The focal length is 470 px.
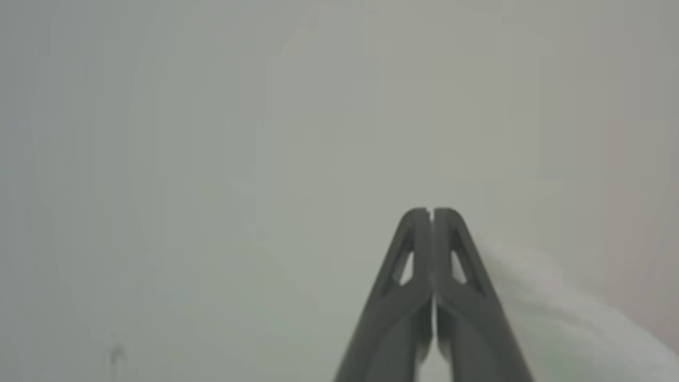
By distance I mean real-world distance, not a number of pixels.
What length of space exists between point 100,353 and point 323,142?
121 mm

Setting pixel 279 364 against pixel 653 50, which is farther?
pixel 653 50

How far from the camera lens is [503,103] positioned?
0.765 ft

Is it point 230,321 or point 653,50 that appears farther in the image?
point 653,50

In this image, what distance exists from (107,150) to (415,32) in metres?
0.147

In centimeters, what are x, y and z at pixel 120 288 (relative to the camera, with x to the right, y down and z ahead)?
(-8.2, 3.7, 20.0)

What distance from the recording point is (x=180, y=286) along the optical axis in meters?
0.198

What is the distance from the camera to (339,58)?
22.2 cm

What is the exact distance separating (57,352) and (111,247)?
4.8cm

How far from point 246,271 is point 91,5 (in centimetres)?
15.3

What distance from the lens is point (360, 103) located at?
22.3 centimetres

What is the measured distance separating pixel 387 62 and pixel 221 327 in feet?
0.446

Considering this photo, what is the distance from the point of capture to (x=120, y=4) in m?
0.239

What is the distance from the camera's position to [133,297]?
0.200 meters

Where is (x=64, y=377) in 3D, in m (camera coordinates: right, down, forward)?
(-0.106, 0.073, 0.206)

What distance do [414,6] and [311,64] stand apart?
0.058m

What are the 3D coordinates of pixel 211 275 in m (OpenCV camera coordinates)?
(-0.048, 0.033, 0.196)

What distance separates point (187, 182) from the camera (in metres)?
0.214

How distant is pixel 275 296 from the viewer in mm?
195

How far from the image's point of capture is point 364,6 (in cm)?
22.1
